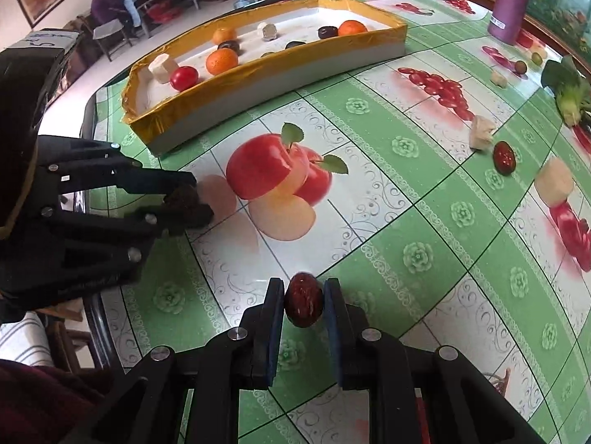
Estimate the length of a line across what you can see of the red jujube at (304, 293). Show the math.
True span ≈ 2.8 cm
Opposite edges: (304, 272), (304, 328)
Span in pixels = 328 − 272 = 56 px
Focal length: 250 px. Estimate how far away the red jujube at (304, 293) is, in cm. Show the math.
Depth = focal length × true span / span in pixels = 250 × 2.8 / 56 = 12.5 cm
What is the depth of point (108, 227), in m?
0.100
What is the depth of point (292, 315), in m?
0.116
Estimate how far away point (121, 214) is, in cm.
17.9
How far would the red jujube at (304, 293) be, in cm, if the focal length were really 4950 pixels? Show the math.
Depth = focal length × true span / span in pixels = 4950 × 2.8 / 56 = 247.5 cm
